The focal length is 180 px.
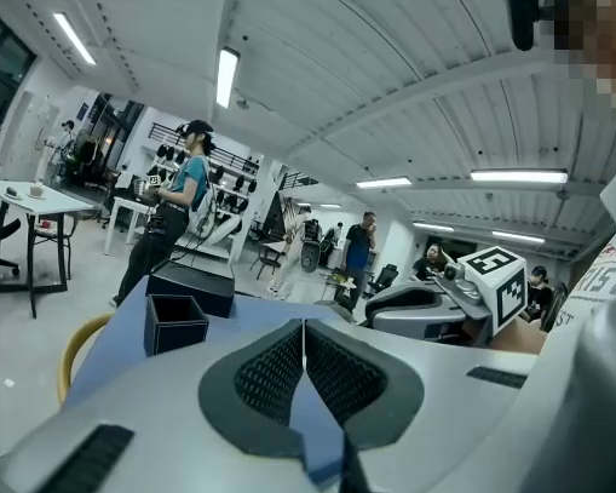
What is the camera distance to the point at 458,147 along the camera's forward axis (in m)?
1.861

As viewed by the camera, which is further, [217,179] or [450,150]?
[217,179]

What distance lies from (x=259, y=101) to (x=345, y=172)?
2537 millimetres

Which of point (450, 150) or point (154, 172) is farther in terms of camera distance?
point (154, 172)

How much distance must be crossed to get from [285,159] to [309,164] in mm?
671

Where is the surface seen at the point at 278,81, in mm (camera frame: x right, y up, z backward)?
(-360, 2138, -1831)

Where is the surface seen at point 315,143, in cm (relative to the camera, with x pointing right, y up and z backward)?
(14.0, 179.4, -290.5)

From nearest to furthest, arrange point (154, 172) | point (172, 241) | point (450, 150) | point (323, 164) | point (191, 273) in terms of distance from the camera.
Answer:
point (191, 273)
point (172, 241)
point (450, 150)
point (154, 172)
point (323, 164)

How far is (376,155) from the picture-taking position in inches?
116.76

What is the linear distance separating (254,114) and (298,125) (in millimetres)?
914

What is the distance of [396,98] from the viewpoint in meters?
1.460

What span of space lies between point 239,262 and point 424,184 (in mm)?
4110

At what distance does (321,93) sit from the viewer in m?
1.897

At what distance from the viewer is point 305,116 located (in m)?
2.517

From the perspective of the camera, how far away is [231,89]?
1680mm

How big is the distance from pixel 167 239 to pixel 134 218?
222.6 centimetres

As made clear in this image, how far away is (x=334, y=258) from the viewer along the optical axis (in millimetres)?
5834

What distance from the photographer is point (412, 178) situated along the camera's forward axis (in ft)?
10.723

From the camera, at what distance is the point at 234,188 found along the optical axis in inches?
127.64

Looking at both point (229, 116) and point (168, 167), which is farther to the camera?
point (229, 116)

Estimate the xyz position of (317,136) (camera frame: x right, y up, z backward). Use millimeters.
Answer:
(175, 1827, -2728)

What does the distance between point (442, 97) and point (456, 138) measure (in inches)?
27.83

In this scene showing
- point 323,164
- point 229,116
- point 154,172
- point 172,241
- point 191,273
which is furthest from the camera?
point 323,164
